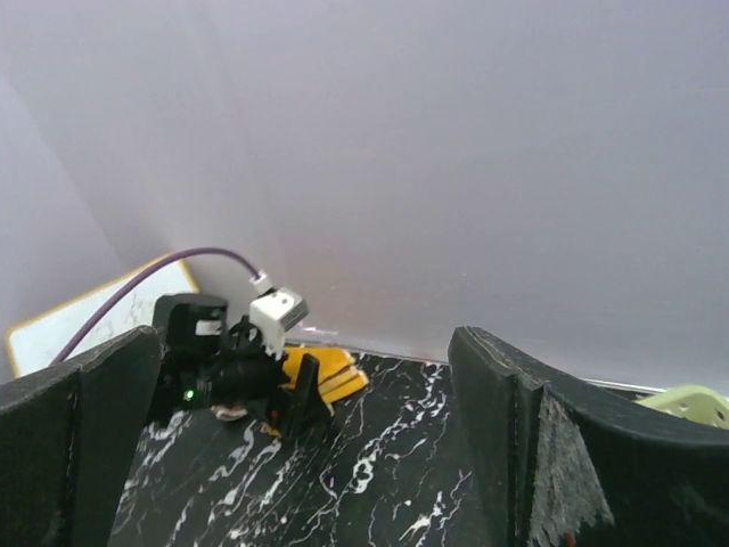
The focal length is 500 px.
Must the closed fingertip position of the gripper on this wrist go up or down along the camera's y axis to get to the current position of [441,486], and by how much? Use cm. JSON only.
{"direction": "down", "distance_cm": 20.2}

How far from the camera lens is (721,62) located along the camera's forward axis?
0.381 metres

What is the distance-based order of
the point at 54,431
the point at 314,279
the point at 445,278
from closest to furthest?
1. the point at 54,431
2. the point at 445,278
3. the point at 314,279

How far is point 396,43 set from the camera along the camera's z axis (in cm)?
47.3

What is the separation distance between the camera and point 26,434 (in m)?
0.077

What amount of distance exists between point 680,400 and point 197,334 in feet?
1.457

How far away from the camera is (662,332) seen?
0.527m

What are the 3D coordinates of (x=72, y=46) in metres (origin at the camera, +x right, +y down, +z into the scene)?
(-0.400, -0.311, 0.647)

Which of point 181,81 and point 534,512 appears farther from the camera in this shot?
point 181,81

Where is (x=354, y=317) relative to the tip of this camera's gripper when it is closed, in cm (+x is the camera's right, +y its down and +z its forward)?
(0.3, 4.5, 57.2)

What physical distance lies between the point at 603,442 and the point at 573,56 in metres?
0.426

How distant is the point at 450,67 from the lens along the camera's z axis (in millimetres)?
466

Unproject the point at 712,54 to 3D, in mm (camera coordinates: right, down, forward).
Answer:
(255, -161, 380)

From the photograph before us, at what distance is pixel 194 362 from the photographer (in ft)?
1.581

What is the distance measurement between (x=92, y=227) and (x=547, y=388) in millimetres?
935

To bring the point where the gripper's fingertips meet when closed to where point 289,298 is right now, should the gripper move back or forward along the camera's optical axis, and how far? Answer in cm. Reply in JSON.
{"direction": "forward", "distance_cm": 39.7}

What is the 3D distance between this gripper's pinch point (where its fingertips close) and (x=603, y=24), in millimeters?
387

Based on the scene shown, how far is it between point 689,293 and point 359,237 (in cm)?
35.4

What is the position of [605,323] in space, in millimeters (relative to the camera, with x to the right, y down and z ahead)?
(258, 54, 548)

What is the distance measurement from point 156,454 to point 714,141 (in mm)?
701

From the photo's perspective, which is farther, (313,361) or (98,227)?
(98,227)

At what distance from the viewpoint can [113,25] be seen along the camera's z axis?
60.2 cm

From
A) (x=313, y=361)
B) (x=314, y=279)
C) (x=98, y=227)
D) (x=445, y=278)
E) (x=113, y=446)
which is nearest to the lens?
(x=113, y=446)

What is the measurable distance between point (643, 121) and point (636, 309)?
197mm

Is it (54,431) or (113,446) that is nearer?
(54,431)

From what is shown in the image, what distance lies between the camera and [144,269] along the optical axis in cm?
81.5

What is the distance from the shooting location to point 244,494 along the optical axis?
0.562 meters
